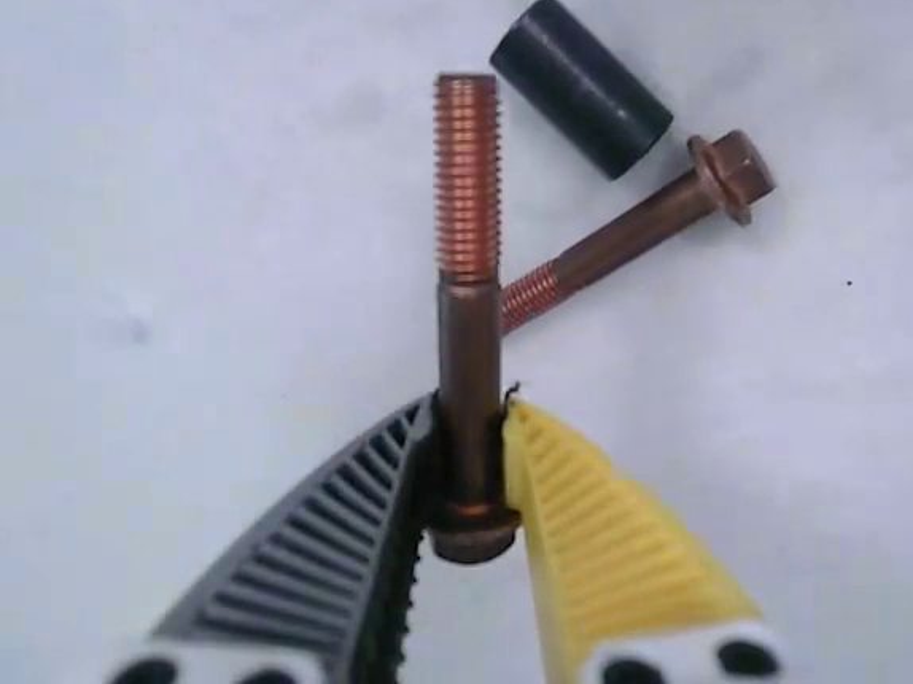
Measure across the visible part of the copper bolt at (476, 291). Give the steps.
Actual span ~ 7.8 cm
Endpoints: (474, 562), (479, 75)
Span in the image = sqrt((479 - 474)**2 + (562 - 75)**2) = 487 px
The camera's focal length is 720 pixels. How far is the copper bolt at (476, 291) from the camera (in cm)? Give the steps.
Distance = focal length * actual span / span in the image = 720 * 7.8 / 487 = 11.5 cm
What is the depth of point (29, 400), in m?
0.228
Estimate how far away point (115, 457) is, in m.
0.228
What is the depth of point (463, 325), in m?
0.114
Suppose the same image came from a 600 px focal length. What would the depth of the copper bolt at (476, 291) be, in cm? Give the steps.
Distance = focal length * actual span / span in the image = 600 * 7.8 / 487 = 9.6 cm
